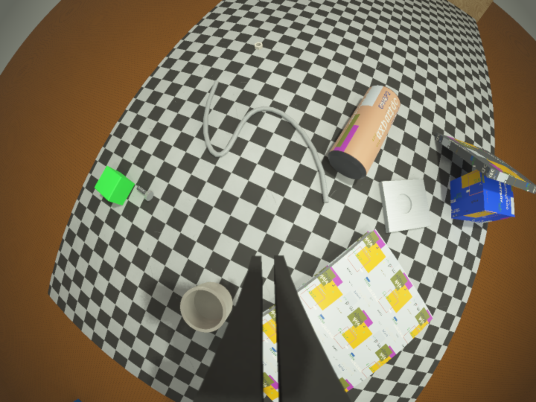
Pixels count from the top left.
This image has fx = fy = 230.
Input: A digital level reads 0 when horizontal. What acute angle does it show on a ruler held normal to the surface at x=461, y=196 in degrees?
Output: 0
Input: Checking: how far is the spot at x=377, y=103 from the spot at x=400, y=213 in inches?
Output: 5.7
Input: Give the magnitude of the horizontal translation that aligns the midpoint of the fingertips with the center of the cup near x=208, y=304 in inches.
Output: 3.9
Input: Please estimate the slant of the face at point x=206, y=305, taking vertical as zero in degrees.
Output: 90
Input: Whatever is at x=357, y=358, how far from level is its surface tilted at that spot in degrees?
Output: 0
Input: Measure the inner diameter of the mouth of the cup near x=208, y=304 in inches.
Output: 1.8
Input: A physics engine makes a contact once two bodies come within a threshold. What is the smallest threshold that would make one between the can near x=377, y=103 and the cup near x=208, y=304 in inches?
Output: 7.9
